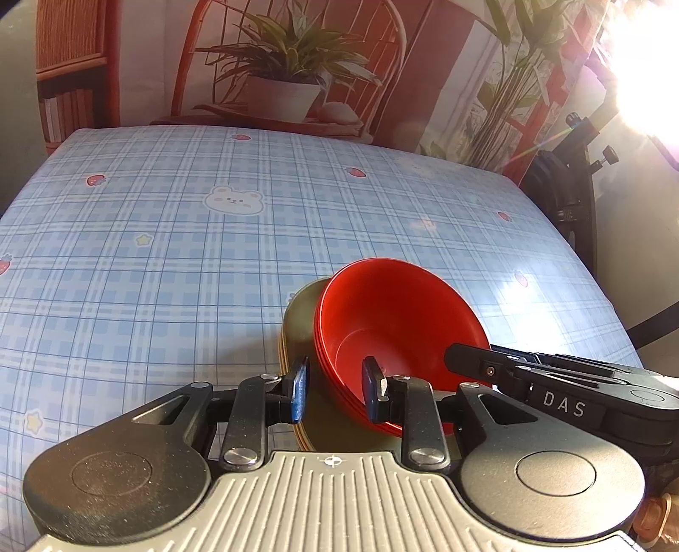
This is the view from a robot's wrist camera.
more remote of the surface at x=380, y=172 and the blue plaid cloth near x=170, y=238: The surface at x=380, y=172.
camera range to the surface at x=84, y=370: 172 millimetres.
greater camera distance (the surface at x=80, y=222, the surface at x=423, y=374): The surface at x=80, y=222.
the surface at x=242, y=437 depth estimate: 67 millimetres.
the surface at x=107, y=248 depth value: 241 millimetres.
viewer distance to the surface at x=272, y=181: 365 millimetres.
